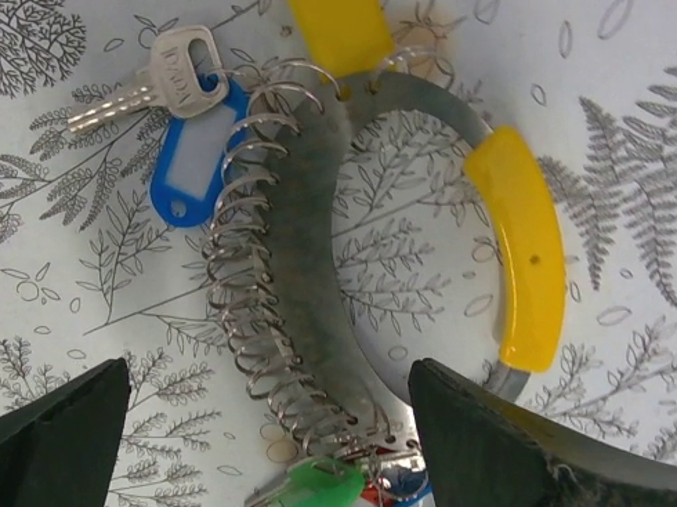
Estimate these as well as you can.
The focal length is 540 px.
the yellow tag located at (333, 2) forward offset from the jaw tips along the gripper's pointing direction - 7.0 cm
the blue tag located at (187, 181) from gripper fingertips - 6.7 cm
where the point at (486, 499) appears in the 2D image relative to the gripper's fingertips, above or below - below
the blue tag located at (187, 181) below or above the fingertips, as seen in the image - above
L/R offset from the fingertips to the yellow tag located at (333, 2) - right: 1.6 cm
